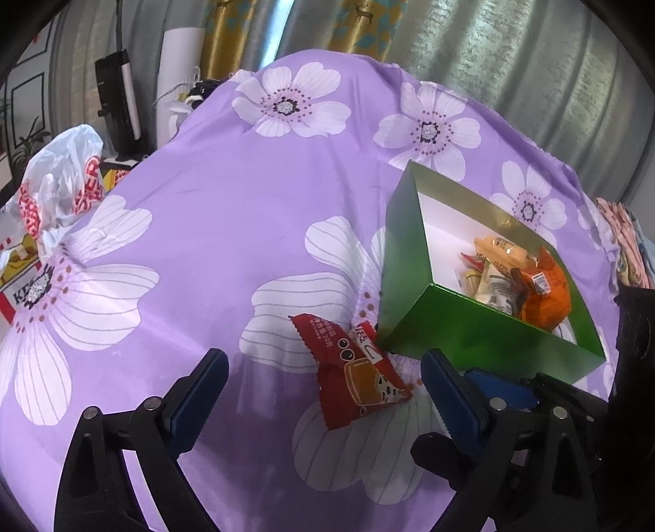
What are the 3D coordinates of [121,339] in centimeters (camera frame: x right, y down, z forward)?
(-12.3, 3.6, 11.2)

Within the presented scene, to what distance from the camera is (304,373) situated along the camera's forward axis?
141 millimetres

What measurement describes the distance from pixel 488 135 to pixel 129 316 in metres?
0.632

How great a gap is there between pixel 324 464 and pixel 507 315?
0.131 metres

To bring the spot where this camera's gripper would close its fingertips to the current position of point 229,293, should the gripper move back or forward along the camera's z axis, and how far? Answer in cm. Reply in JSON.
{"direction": "forward", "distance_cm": 2.8}

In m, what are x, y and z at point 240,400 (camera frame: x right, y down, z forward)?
(-0.045, 0.065, 0.119)

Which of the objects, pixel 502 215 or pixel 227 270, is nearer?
pixel 227 270

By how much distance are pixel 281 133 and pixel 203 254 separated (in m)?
0.297

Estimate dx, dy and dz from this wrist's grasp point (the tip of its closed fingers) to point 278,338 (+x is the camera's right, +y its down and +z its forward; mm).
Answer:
(-28, 1, 19)

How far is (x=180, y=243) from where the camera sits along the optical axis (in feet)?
0.562

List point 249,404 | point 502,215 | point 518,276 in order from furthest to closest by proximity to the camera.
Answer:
point 502,215, point 518,276, point 249,404

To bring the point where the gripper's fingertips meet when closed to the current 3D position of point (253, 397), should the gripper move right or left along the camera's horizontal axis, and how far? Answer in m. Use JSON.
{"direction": "left", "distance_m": 0.038}

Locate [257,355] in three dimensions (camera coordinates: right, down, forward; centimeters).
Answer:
(-3.9, 4.4, 13.8)

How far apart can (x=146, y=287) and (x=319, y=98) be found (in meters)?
0.467

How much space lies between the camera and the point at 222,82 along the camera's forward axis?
0.398m

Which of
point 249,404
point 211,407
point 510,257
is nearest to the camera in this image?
point 211,407

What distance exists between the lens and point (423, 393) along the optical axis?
152mm

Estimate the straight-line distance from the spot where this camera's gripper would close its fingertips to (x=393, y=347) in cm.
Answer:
5.7

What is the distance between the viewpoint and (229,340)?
0.138 m

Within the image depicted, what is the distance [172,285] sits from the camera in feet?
0.481

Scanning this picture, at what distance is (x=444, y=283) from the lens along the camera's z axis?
0.766 ft

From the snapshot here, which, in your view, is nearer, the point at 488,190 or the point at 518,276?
the point at 518,276

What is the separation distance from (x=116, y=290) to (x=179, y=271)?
5.0cm

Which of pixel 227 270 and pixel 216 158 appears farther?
pixel 216 158

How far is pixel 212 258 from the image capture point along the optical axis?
0.172 meters

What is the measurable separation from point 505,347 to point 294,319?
14.3cm

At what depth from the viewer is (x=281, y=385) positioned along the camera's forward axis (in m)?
0.132
